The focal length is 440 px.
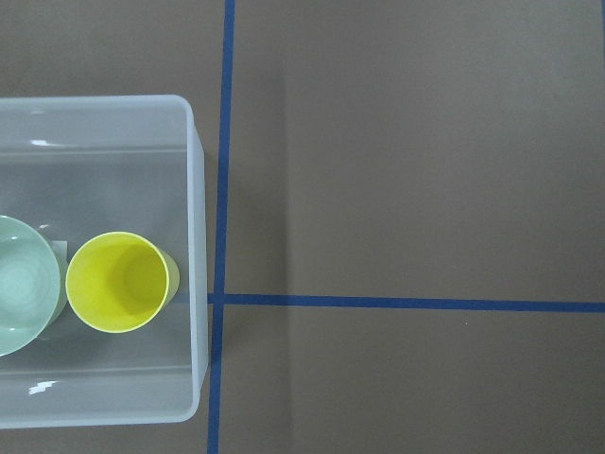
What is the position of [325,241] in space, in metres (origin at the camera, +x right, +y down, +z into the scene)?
(0.022, 0.012, 0.429)

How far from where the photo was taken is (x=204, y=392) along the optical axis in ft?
1.355

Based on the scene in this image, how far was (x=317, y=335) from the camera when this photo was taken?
0.421 metres

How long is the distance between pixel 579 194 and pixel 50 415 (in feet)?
1.685

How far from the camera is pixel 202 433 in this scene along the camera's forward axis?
410 millimetres

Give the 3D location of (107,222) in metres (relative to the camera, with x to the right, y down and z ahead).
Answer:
(-0.187, -0.007, 0.420)

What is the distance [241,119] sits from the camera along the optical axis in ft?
1.424

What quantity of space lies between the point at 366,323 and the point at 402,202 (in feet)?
0.403

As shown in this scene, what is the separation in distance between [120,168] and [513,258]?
0.395 meters

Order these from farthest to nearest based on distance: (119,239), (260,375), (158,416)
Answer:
(260,375) → (119,239) → (158,416)

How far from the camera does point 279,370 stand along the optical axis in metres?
0.417

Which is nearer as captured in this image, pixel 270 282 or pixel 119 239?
pixel 119 239

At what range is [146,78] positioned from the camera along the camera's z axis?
43.2cm

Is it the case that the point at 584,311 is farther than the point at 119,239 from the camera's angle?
Yes

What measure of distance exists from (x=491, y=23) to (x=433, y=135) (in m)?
0.137

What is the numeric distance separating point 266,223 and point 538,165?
0.924 feet

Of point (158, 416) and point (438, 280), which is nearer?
point (158, 416)

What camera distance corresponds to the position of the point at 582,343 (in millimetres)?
434

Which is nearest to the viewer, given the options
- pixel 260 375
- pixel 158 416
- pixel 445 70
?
pixel 158 416

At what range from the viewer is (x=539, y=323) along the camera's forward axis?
1.422 feet

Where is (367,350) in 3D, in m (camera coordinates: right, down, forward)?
(0.062, 0.116, 0.423)

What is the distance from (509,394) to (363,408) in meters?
0.143

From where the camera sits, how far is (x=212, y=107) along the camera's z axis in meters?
0.433
